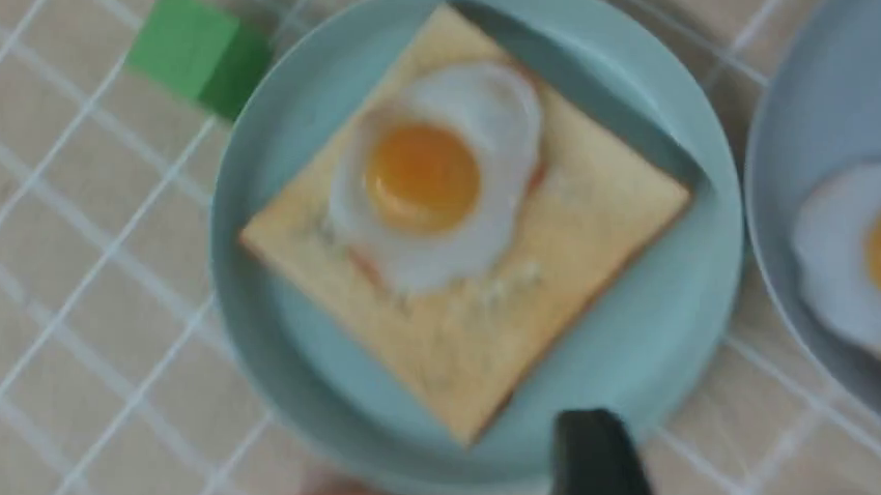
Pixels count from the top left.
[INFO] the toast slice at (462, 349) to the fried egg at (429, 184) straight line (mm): 58
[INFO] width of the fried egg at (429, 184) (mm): 66
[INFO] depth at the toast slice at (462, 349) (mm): 323
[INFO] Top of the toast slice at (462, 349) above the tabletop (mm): 22
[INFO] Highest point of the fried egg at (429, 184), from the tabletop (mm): 27
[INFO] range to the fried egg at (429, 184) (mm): 322
